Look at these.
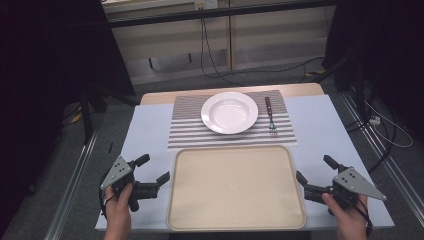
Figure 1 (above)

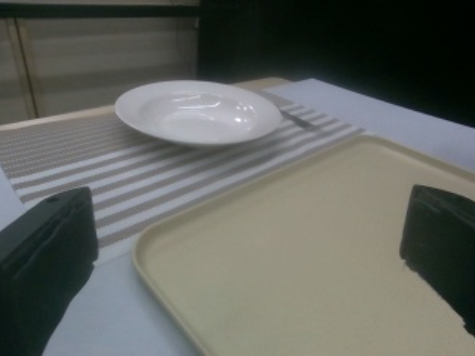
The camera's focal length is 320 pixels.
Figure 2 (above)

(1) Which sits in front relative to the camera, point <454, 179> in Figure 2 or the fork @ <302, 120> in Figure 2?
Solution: Pretty sure it's point <454, 179> in Figure 2.
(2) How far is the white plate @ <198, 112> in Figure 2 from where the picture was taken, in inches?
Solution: About 18.5 inches.
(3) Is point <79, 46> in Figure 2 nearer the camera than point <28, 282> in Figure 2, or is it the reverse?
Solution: Looks like point <28, 282> in Figure 2.
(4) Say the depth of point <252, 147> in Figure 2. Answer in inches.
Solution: The camera is 16.2 inches from point <252, 147> in Figure 2.
